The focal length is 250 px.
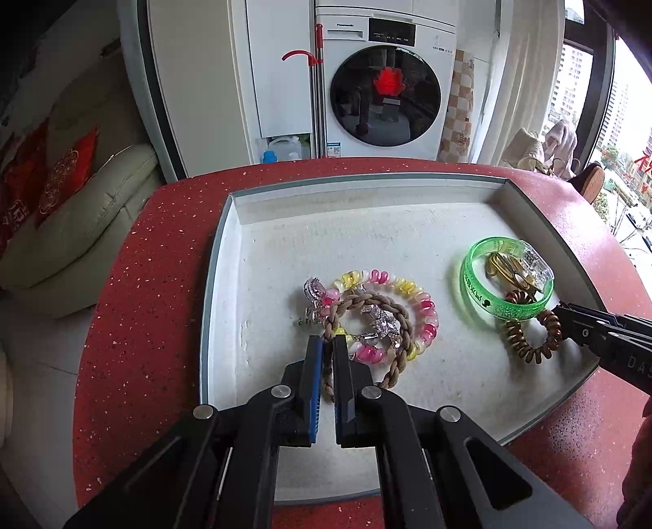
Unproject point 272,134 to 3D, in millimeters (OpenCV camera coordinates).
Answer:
(-258, -658, 997)

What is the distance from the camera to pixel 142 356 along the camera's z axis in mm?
143

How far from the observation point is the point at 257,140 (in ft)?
2.973

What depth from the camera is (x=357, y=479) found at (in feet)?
0.325

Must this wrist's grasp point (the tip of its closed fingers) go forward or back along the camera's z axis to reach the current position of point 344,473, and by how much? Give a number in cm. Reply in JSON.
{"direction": "back", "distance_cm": 2.9}

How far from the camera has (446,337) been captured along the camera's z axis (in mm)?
146

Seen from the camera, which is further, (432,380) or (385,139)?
(385,139)

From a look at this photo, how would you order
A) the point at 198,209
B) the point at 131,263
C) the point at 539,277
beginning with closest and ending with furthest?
the point at 539,277 < the point at 131,263 < the point at 198,209

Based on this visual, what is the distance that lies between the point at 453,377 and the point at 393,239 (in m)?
0.117

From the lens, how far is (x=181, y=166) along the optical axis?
2.433 ft

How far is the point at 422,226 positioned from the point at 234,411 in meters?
0.201

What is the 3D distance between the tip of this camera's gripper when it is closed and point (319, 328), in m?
0.024

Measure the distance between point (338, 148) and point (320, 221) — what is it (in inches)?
39.36

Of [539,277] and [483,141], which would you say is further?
[483,141]

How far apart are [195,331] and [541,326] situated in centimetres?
26.3

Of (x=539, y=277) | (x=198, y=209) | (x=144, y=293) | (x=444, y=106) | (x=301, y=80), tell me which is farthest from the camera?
(x=444, y=106)

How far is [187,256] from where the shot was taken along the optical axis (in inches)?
7.91

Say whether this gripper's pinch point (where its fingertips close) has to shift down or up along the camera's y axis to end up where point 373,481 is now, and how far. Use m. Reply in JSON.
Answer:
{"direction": "down", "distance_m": 0.071}

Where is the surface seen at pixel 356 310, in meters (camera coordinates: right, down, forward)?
(0.017, 0.020, 0.153)

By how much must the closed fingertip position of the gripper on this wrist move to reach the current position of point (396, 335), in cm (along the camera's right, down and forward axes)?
(3.9, -0.2, 0.6)

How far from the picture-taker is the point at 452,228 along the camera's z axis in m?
0.209

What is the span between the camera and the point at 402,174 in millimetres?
205

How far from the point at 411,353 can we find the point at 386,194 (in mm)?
147

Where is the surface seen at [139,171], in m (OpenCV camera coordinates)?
(-0.607, -0.342, 0.583)

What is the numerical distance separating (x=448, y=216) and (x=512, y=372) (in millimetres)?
155

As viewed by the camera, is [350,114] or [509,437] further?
[350,114]

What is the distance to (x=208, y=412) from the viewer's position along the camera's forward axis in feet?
0.218
